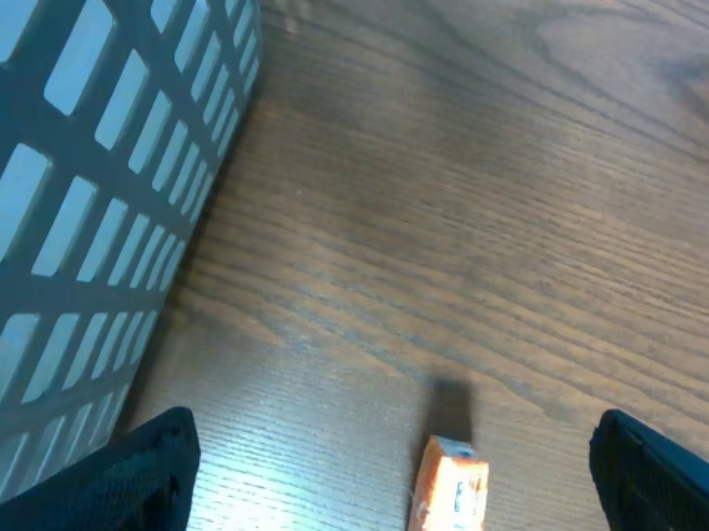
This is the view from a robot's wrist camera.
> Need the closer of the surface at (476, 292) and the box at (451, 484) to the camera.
the box at (451, 484)
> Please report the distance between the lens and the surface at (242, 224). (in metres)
0.295 m
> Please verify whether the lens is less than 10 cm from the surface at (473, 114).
no
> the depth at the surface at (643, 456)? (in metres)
0.074 m
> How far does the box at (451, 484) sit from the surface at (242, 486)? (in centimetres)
12.1 cm
